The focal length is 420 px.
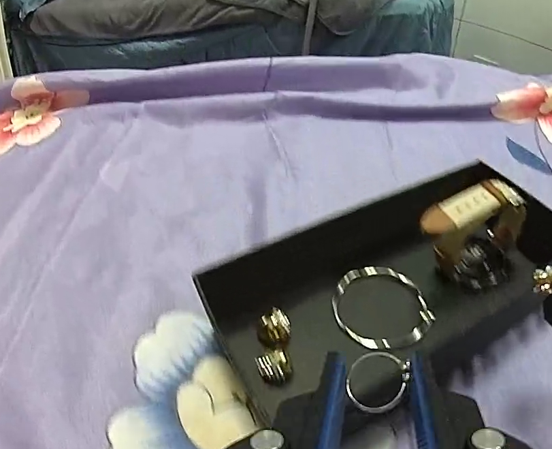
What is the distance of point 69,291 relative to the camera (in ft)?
0.811

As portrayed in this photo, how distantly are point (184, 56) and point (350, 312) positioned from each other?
89.9 cm

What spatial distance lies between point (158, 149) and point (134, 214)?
85 millimetres

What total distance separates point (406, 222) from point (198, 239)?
135 mm

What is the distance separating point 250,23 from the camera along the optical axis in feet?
2.650

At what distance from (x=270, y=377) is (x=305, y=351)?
0.024 m

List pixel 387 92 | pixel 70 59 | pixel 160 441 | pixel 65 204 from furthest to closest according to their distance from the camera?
pixel 70 59 → pixel 387 92 → pixel 65 204 → pixel 160 441

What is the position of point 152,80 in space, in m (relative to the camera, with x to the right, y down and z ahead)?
(-0.138, -0.153, 0.417)

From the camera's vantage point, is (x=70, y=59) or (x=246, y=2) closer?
(x=246, y=2)

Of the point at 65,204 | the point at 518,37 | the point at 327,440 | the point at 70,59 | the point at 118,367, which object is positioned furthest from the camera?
the point at 70,59

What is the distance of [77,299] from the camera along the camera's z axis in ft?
0.796

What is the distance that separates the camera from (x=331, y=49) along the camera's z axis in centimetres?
78.6

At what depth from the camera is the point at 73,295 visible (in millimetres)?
245

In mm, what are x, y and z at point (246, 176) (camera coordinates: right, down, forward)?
(-24, -37, 324)

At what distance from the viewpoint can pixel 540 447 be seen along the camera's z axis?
5.61 inches

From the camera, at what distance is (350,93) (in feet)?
1.344

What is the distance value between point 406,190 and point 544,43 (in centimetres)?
123.9

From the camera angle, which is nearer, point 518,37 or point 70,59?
point 518,37

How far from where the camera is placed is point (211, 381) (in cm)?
20.0

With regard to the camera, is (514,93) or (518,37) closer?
(514,93)

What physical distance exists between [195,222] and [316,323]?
11.9 cm

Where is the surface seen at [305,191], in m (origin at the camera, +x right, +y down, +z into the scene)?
(0.021, -0.024, 0.304)

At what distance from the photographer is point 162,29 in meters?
0.946
